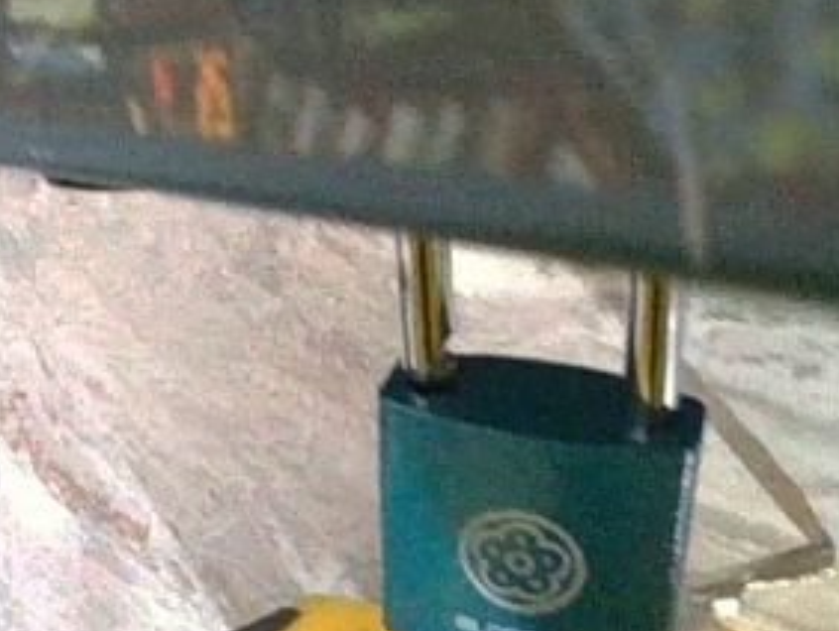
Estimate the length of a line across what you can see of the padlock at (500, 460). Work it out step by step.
Actual span ~ 2.6 cm
Edge pixels: (381, 446), (691, 484)
Apparent span = sqrt((691 - 381)**2 + (484 - 446)**2) = 312 px
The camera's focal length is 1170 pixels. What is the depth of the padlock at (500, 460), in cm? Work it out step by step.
Depth = focal length * actual span / apparent span = 1170 * 2.6 / 312 = 9.8 cm
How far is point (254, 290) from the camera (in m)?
0.180
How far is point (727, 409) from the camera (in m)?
0.123
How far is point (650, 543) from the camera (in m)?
0.089
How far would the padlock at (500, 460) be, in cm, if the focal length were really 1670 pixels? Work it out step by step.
Depth = focal length * actual span / apparent span = 1670 * 2.6 / 312 = 13.9 cm
